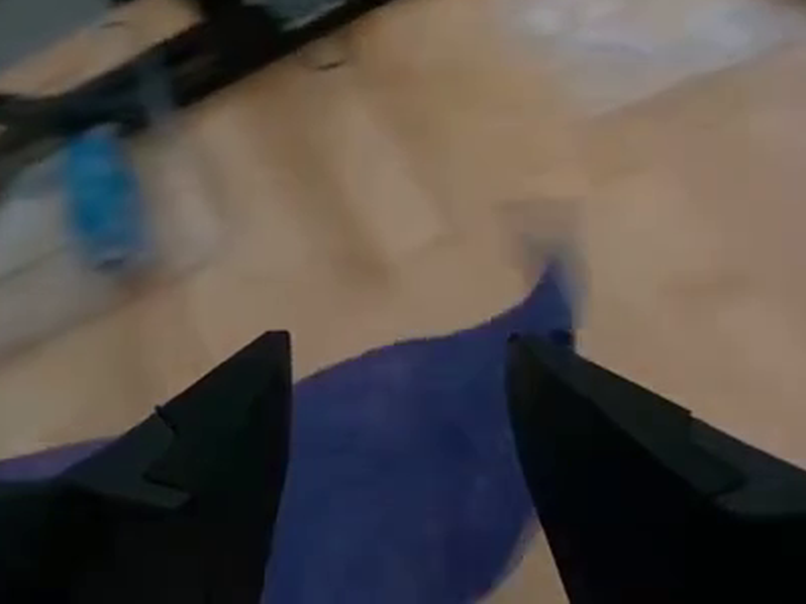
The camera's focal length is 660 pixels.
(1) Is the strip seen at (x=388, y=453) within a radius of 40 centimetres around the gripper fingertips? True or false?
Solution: True
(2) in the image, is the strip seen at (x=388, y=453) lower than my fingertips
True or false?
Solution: True
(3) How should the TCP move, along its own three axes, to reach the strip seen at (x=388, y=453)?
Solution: Right: 1.8 centimetres, down: 17.7 centimetres, forward: 19.9 centimetres
